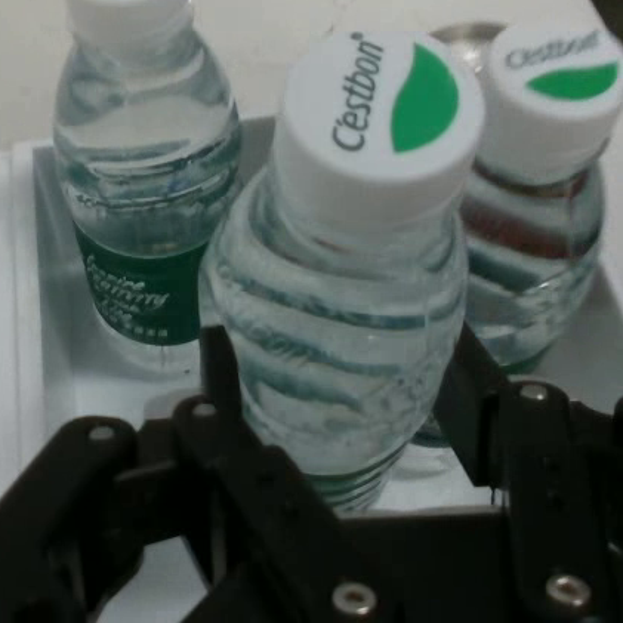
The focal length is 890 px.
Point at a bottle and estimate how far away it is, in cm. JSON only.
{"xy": [147, 126], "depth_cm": 24.9}
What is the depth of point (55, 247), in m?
0.371
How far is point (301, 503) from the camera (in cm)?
11.1
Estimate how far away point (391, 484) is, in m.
0.341
